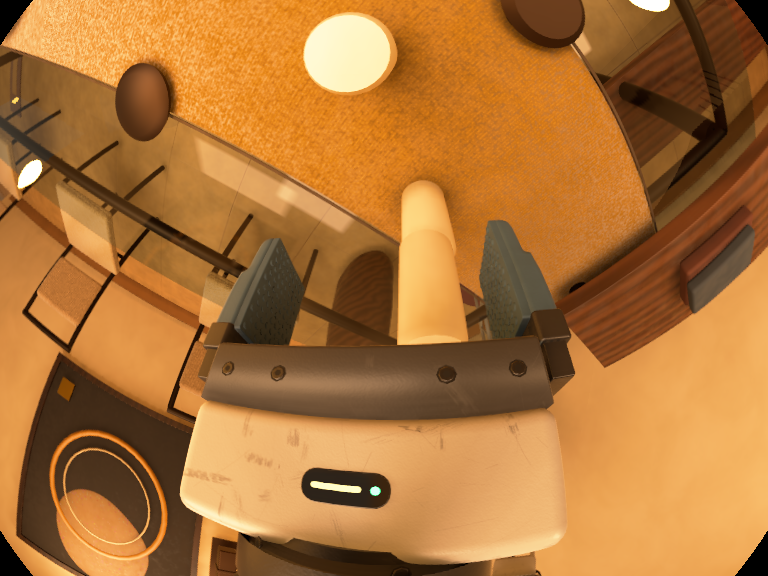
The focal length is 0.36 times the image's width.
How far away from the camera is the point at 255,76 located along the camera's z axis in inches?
8.72

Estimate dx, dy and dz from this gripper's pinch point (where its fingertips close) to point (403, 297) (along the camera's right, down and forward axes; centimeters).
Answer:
(1.5, 2.2, 7.7)

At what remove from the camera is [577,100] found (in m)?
0.213

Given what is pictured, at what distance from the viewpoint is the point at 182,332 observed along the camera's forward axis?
1.904 metres

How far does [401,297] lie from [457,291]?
43 millimetres

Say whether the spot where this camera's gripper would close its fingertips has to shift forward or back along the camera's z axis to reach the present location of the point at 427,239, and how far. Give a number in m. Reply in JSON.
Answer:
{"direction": "forward", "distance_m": 0.103}

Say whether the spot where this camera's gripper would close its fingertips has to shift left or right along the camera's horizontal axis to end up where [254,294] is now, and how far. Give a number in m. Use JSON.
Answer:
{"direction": "left", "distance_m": 0.051}

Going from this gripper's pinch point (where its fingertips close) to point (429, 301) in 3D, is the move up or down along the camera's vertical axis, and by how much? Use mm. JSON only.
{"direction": "down", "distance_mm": 24}

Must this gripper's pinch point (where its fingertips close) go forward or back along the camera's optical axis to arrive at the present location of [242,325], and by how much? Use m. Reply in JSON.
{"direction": "back", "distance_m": 0.040}

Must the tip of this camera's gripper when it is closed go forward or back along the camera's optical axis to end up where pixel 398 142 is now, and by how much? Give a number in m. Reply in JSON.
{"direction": "forward", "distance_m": 0.158}

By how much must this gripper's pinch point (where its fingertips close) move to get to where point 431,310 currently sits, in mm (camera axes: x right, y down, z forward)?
(32, 30, 52)

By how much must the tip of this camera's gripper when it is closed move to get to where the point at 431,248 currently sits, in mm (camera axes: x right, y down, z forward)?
(40, -19, 95)

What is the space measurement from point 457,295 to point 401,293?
0.143 ft

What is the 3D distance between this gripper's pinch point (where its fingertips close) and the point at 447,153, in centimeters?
23.2

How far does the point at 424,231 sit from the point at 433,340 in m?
0.107

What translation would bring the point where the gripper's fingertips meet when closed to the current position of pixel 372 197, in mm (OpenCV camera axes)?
(-15, -105, 216)

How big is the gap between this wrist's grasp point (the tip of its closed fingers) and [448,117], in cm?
23.1

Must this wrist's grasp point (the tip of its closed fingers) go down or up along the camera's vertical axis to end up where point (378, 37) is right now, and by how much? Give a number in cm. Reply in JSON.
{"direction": "up", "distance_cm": 13.2}

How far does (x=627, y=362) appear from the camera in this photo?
2.869 feet

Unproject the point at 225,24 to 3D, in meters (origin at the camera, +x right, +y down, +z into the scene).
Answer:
(-0.177, -0.293, 0.164)
